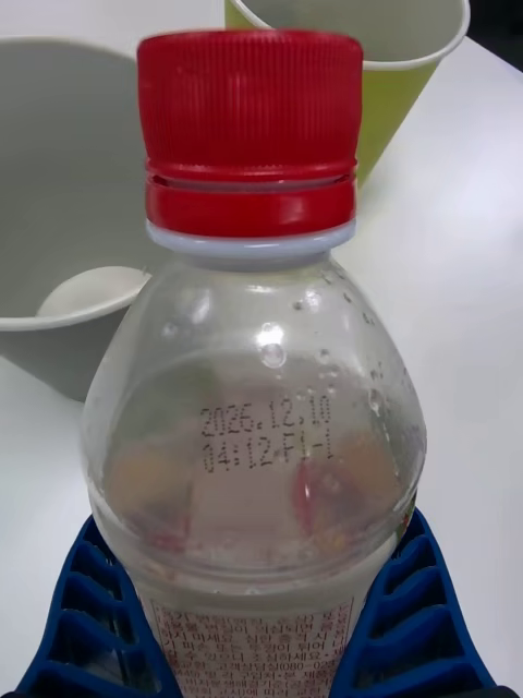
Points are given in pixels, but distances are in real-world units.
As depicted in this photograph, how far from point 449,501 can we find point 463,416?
92mm

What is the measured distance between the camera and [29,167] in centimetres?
32.9

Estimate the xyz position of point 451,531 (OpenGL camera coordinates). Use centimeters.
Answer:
(18.4, -17.4, -40.9)

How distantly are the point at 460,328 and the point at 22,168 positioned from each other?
465mm

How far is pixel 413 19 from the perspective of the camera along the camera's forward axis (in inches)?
15.40

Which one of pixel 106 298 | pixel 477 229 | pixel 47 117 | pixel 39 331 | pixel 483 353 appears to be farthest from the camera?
pixel 477 229

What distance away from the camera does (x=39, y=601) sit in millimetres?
338

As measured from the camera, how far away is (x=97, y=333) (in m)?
0.217

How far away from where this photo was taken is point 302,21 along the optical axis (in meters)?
0.444

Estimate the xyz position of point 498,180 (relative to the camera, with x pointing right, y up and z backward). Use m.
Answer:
(0.340, 0.243, -0.606)

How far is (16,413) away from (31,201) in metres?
0.189

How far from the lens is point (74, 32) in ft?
1.887

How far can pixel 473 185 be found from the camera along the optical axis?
59.3cm

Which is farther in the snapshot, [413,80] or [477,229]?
[477,229]

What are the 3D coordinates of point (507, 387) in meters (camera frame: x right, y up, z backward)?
(0.277, -0.041, -0.477)

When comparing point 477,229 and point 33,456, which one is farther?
point 477,229

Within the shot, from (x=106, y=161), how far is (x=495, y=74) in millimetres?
700

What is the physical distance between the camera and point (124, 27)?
1.953ft

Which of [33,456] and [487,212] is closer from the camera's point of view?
[33,456]

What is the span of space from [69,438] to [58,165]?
0.768 ft

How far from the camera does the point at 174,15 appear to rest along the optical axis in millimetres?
621

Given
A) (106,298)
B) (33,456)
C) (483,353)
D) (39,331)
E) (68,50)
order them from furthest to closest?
(483,353)
(106,298)
(33,456)
(68,50)
(39,331)

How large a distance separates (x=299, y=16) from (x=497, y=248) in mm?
362
